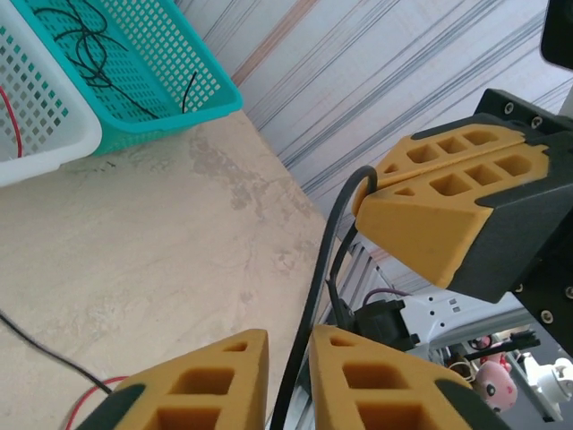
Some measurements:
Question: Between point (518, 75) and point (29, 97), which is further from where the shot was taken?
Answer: Point (518, 75)

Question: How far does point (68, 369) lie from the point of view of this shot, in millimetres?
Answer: 310 millimeters

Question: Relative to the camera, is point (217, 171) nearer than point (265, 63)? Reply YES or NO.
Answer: YES

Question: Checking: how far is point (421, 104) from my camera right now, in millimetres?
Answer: 670 millimeters

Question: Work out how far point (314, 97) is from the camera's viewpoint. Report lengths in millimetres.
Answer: 746 millimeters

